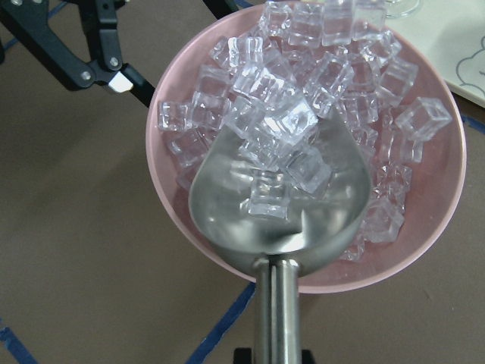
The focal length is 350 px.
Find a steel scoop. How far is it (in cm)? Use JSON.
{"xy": [276, 250], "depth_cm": 14.0}
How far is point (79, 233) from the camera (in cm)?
31.4
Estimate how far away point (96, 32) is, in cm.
20.8
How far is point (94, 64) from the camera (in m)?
0.210
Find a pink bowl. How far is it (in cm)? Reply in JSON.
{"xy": [438, 177], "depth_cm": 22.5}
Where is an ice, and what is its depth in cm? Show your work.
Location: (427, 115)
Edge pixels: (411, 104), (436, 131)
Apparent size = √((436 - 411)² + (131 - 104)²) = 37 px
Actual size ≈ 2.4 cm
Distance from the camera = focal length · actual size / apparent size = 350 · 2.4 / 37 = 22.7 cm
